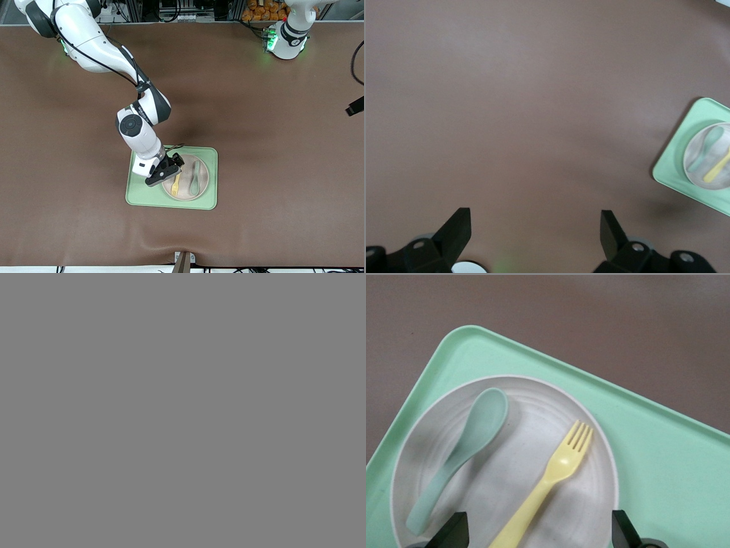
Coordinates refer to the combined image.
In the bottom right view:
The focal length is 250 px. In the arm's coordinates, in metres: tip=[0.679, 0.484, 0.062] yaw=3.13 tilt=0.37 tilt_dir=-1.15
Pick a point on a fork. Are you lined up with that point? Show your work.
Fork: at (555, 471)
Spot straight below the gripper: (554, 508)
Gap right in the image ≈ 0.003 m
Gap up in the image ≈ 0.032 m
Image right, in the arm's axes = (cos(yaw), sin(yaw)) = (cos(3.13), sin(3.13)) = (-1.000, 0.012)
Image up, in the arm's axes = (-sin(yaw), cos(yaw)) = (-0.012, -1.000)
Move = gap right · image right + gap up · image up = 0.003 · (-1.000, 0.012) + 0.032 · (-0.012, -1.000) = (-0.003, -0.032) m
New position = tip + move = (0.679, 0.484) + (-0.003, -0.032) = (0.676, 0.452) m
Distance to move = √((-0.003)² + (-0.032)²) = 0.032 m
Lined up (within 0.02 m)? 0.032 ≥ 0.02, so no
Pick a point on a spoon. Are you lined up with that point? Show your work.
Spoon: at (473, 439)
Spot straight below the gripper: (554, 508)
Gap right in the image ≈ -0.072 m
Gap up in the image ≈ 0.062 m
Image right, in the arm's axes = (cos(yaw), sin(yaw)) = (cos(3.13), sin(3.13)) = (-1.000, 0.012)
Image up, in the arm's axes = (-sin(yaw), cos(yaw)) = (-0.012, -1.000)
Move = gap right · image right + gap up · image up = -0.072 · (-1.000, 0.012) + 0.062 · (-0.012, -1.000) = (0.071, -0.063) m
New position = tip + move = (0.679, 0.484) + (0.071, -0.063) = (0.750, 0.421) m
Distance to move = √(0.071² + (-0.063)²) = 0.095 m
Lined up (within 0.02 m)? 0.095 ≥ 0.02, so no
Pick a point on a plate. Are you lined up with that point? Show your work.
Plate: at (536, 428)
Spot straight below the gripper: (554, 508)
Gap right in the image ≈ -0.017 m
Gap up in the image ≈ 0.074 m
Image right, in the arm's axes = (cos(yaw), sin(yaw)) = (cos(3.13), sin(3.13)) = (-1.000, 0.012)
Image up, in the arm's axes = (-sin(yaw), cos(yaw)) = (-0.012, -1.000)
Move = gap right · image right + gap up · image up = -0.017 · (-1.000, 0.012) + 0.074 · (-0.012, -1.000) = (0.016, -0.074) m
New position = tip + move = (0.679, 0.484) + (0.016, -0.074) = (0.695, 0.410) m
Distance to move = √(0.016² + (-0.074)²) = 0.076 m
Lined up (within 0.02 m)? 0.076 ≥ 0.02, so no
